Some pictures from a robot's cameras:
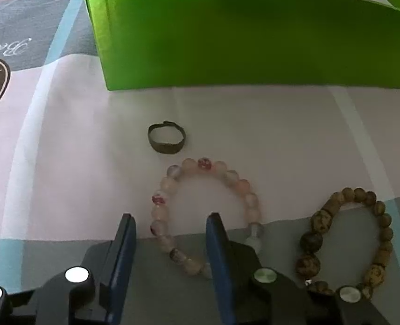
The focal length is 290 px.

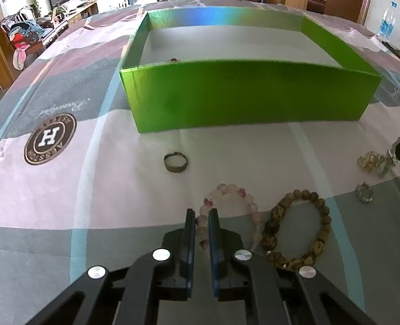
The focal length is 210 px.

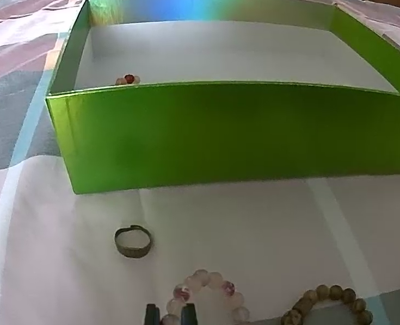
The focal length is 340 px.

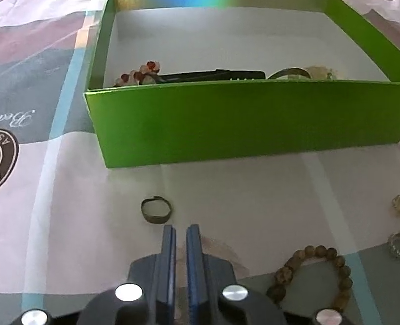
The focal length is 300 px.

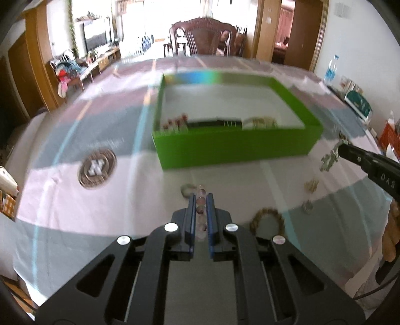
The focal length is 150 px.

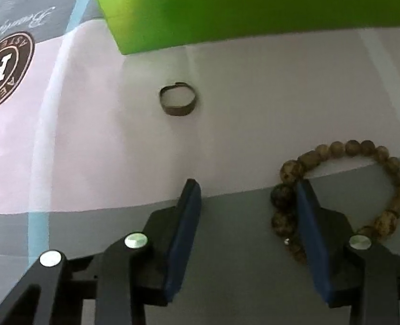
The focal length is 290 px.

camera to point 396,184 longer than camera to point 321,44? No
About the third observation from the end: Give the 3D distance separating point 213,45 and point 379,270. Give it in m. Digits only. 0.289
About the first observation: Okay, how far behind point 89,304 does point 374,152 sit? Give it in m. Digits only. 0.097
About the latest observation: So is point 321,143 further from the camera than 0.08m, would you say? Yes
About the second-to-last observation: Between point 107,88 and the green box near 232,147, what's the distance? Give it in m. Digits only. 0.481
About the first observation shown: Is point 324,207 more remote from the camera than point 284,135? No
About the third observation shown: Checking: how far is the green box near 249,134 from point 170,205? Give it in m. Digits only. 0.063
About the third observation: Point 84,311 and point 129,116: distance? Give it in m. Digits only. 0.100
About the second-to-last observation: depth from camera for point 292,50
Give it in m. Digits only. 2.194
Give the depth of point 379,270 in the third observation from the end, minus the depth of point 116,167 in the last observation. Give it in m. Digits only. 0.033
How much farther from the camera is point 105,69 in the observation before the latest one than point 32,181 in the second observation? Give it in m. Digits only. 2.732
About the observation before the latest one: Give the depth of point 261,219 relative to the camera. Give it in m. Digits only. 0.181
